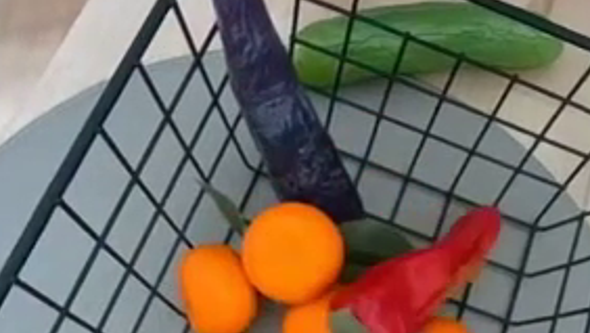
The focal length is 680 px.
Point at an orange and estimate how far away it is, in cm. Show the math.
Position in the image: (293, 256)
Edge pixels: (256, 216), (327, 287)
Apparent size = sqrt((327 - 256)^2 + (287 - 216)^2) = 100 px
Actual size: about 4.6 cm
Depth = focal length * actual size / apparent size = 680 * 4.6 / 100 = 31.3 cm
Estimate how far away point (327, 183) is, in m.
0.329
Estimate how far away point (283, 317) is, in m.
0.351
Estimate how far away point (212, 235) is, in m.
0.359
